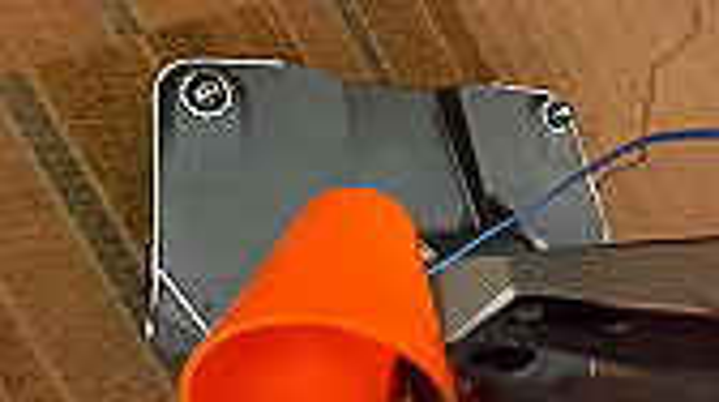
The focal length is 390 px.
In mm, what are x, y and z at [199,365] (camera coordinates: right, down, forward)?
(-38, 40, 93)

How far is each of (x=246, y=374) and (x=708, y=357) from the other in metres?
0.23

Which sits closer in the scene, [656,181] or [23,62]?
[23,62]

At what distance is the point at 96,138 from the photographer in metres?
0.64

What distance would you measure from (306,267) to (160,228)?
13.75 inches

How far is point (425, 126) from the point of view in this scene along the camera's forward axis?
59.7 centimetres

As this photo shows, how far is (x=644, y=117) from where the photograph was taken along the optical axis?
1.26 metres

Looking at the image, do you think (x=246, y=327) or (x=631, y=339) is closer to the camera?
(x=246, y=327)

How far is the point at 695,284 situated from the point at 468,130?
41.2cm

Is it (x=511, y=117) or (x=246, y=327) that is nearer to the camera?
(x=246, y=327)

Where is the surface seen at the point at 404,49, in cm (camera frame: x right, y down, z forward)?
(10.7, -36.0, 91.9)

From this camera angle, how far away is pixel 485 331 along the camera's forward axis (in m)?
0.32

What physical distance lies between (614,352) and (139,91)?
0.75 metres

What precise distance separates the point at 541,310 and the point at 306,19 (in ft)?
2.47

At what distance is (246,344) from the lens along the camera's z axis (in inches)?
4.33

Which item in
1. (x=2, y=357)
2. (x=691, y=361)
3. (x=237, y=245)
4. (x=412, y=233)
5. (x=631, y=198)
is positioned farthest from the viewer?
(x=631, y=198)

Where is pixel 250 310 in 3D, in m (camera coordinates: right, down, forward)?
(-0.025, 0.025, 0.089)

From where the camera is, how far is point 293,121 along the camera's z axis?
46.7 centimetres

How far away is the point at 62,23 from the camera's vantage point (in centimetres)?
65.0

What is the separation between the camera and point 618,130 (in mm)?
1207

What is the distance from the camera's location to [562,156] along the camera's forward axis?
64.2cm

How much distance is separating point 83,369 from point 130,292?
0.12 metres

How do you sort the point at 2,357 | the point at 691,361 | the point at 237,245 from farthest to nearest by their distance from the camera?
the point at 2,357, the point at 237,245, the point at 691,361
